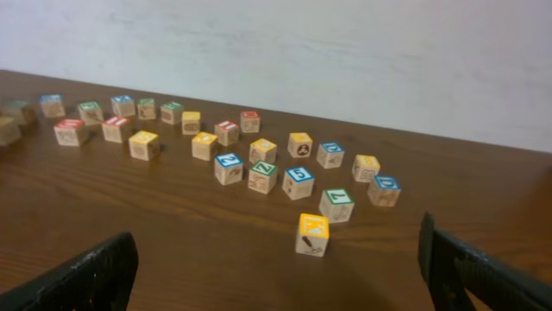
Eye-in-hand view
**Would you say the yellow block seen at (313, 223) is wider than 50 millimeters? True or false?**
false

